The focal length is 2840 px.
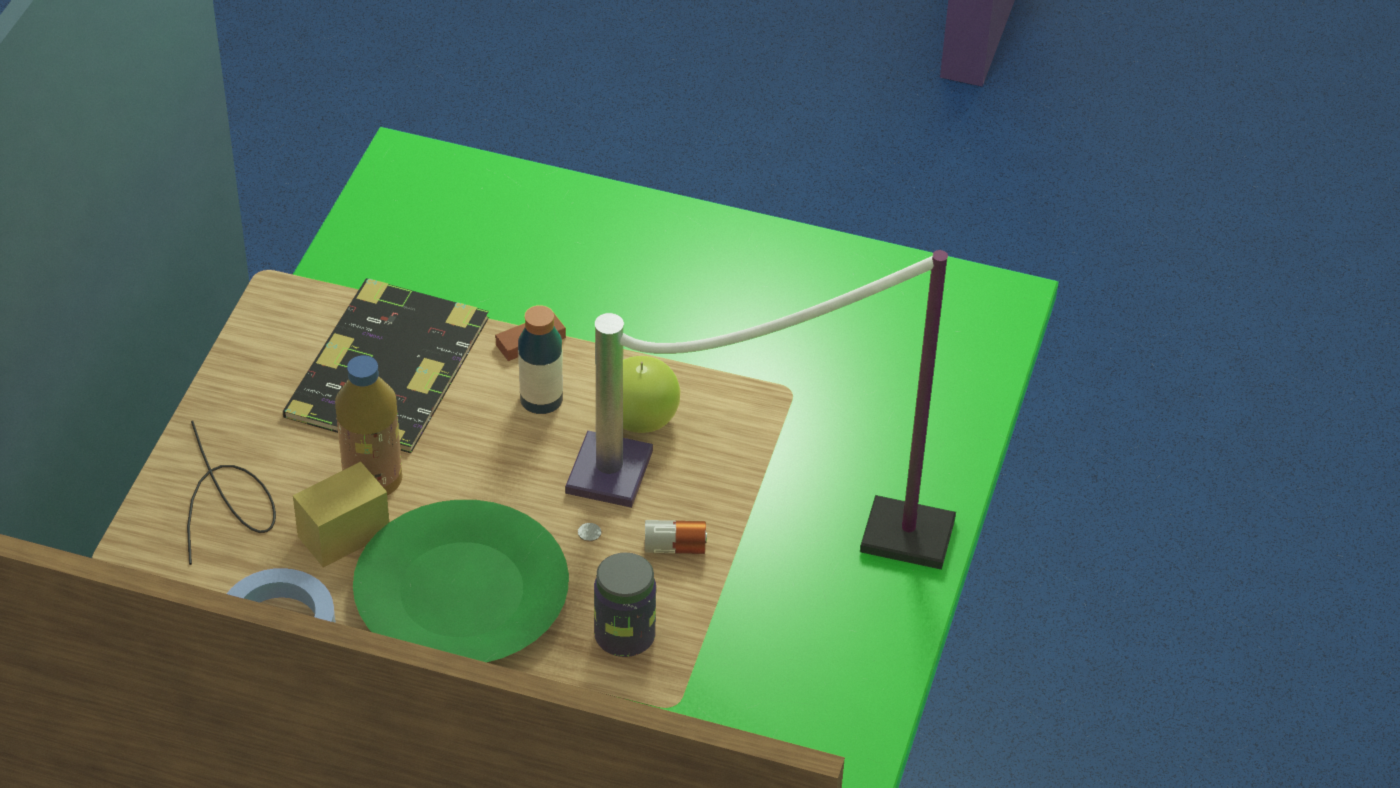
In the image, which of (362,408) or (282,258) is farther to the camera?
(282,258)

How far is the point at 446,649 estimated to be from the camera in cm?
275.1

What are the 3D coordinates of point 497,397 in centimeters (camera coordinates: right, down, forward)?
(-21.4, 0.4, 299.9)

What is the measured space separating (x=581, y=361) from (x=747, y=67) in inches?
72.91

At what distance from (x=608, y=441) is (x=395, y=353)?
293mm

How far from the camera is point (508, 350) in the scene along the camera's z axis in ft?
9.922

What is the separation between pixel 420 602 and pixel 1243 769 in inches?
57.71

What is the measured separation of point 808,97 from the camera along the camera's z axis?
4754mm

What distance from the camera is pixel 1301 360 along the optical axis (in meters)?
4.355

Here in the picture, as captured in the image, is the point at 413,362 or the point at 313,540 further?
the point at 413,362

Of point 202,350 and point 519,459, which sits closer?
point 519,459

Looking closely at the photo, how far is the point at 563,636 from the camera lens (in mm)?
2780

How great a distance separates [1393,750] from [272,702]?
2.059 metres

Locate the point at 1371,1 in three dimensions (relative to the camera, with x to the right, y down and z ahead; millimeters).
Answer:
(1176, -687, 4964)

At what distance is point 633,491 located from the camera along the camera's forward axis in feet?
9.492

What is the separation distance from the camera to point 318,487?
2823 millimetres

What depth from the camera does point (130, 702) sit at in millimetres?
2318
